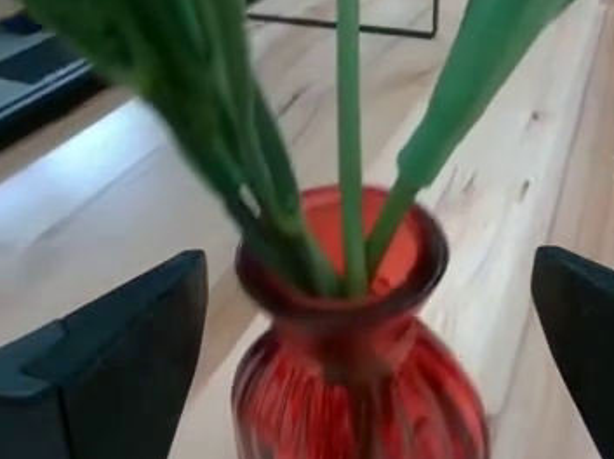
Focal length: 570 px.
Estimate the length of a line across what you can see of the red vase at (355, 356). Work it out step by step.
True size ≈ 4.4 cm
Endpoints: (236, 371), (442, 346)
Apparent size = √((442 - 236)² + (371 - 346)²) = 208 px
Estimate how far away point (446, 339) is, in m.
0.214
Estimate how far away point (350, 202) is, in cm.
9.9
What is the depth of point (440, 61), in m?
0.419
